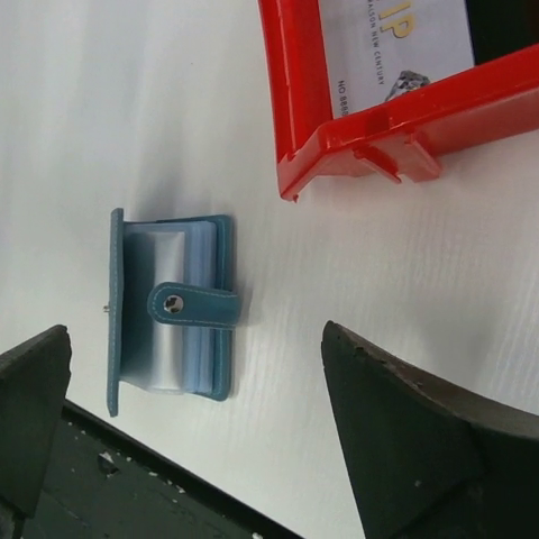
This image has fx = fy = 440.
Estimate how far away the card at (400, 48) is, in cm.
16.8
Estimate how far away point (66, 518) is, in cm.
32.9
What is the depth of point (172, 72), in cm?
27.7
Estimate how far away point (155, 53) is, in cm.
28.5
